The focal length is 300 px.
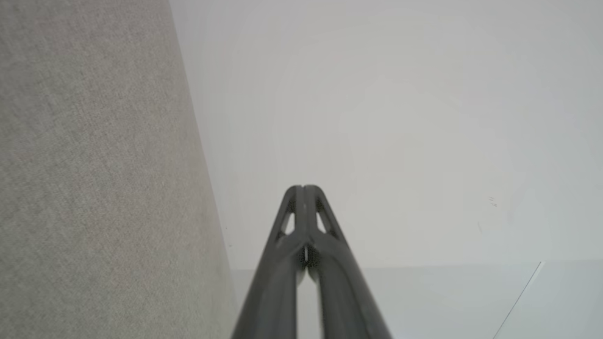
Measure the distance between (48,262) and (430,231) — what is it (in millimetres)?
752

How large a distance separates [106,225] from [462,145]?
609 millimetres

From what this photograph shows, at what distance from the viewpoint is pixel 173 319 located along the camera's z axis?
0.979 ft

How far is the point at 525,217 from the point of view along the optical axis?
2.288ft

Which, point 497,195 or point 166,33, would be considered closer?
point 166,33

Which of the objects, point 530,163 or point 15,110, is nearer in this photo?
point 15,110

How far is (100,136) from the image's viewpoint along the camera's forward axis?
0.671ft

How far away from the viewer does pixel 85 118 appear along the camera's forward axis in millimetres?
190

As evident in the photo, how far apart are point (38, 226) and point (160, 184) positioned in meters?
0.124

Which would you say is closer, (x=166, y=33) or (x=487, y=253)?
(x=166, y=33)

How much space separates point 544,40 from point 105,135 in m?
0.621

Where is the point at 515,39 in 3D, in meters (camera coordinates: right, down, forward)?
(0.353, -0.213, 0.464)

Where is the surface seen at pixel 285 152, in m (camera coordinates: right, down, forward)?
(-0.036, -0.040, 0.659)

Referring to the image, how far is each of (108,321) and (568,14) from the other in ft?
2.262

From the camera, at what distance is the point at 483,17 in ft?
1.480

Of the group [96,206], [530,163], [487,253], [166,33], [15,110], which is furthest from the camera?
[487,253]

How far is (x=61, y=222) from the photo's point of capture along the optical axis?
6.86 inches

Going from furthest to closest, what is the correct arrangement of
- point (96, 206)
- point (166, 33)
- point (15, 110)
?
point (166, 33)
point (96, 206)
point (15, 110)

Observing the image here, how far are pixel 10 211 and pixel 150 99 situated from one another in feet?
0.491

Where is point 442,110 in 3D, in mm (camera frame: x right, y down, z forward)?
(269, -114, 557)

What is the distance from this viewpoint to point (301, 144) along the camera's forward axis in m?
0.645

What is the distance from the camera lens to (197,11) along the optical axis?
48.4 centimetres

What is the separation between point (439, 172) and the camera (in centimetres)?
64.4
